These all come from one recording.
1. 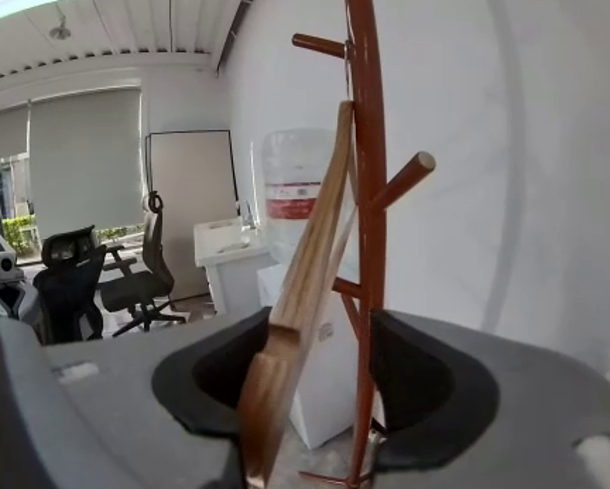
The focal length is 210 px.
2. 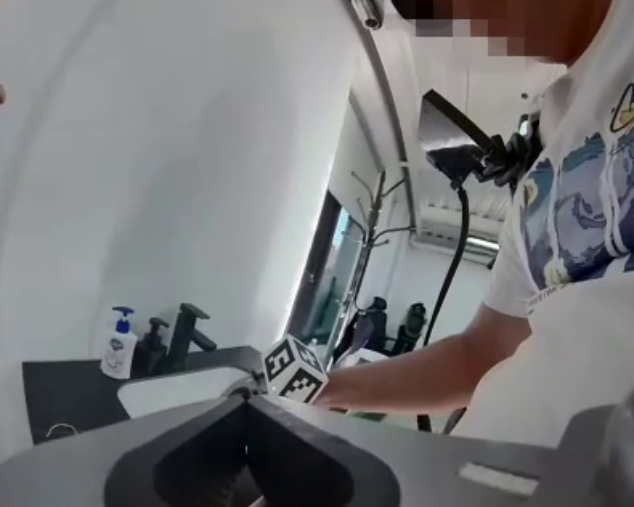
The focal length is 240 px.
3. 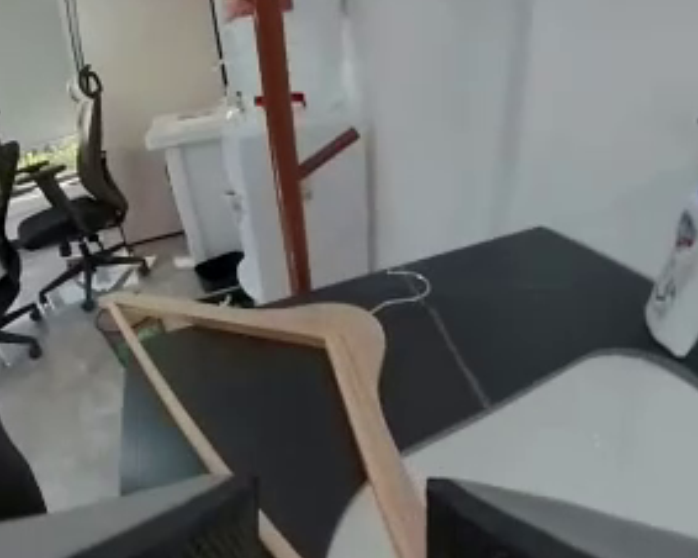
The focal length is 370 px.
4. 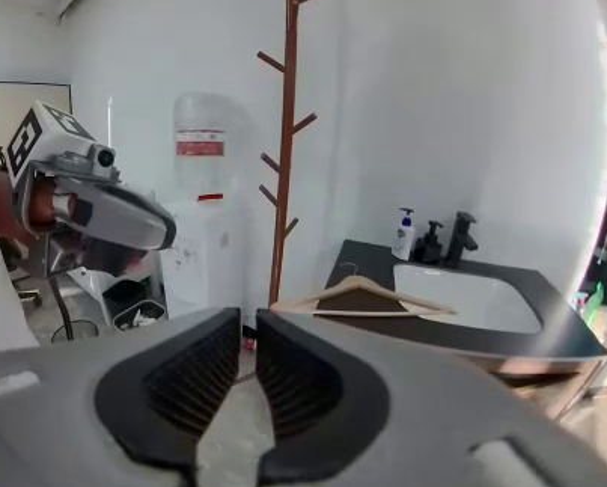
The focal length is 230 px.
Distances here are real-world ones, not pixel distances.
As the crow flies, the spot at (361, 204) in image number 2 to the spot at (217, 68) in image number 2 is six feet.
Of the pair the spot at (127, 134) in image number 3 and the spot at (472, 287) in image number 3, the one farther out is the spot at (127, 134) in image number 3.
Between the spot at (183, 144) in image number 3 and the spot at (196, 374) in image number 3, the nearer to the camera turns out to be the spot at (196, 374) in image number 3.
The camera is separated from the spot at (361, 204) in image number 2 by eight feet.
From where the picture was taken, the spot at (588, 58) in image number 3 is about one foot away.
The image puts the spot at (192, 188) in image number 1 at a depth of seven feet.
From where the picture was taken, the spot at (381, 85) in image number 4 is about two feet away.
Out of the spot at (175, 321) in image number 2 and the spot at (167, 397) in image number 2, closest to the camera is the spot at (167, 397) in image number 2.
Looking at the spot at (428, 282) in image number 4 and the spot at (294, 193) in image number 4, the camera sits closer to the spot at (428, 282) in image number 4.
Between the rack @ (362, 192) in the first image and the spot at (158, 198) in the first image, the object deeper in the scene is the spot at (158, 198) in the first image.
